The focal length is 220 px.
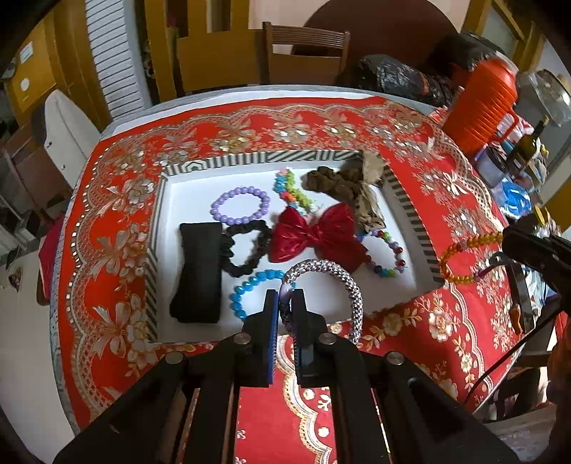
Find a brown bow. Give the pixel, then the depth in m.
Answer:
(351, 191), 0.283 m

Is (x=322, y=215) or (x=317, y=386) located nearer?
(x=317, y=386)

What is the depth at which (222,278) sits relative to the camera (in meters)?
0.227

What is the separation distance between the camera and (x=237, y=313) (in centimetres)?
21.0

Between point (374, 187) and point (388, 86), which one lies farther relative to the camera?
point (388, 86)

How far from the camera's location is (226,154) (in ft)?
1.075

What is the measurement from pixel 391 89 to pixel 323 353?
37.42 inches

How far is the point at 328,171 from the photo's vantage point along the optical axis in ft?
0.965

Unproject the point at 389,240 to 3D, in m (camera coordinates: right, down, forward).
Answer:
(0.137, 0.001, 0.268)

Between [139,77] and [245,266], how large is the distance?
3.554 feet

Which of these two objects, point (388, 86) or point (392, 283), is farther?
point (388, 86)

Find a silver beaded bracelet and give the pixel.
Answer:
(340, 282)

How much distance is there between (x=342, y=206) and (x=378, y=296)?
0.113 metres

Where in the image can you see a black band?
(198, 273)

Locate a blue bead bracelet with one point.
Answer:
(248, 287)

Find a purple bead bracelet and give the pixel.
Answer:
[239,206]

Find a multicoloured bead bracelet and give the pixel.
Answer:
(387, 253)

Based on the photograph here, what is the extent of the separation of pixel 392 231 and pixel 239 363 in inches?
10.81

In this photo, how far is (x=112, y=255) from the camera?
22.5 cm

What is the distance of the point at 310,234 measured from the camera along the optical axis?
244mm

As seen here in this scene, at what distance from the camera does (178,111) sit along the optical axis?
0.394 meters

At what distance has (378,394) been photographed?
60mm

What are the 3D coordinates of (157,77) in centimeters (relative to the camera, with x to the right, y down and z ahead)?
(-56.9, -71.8, 64.3)
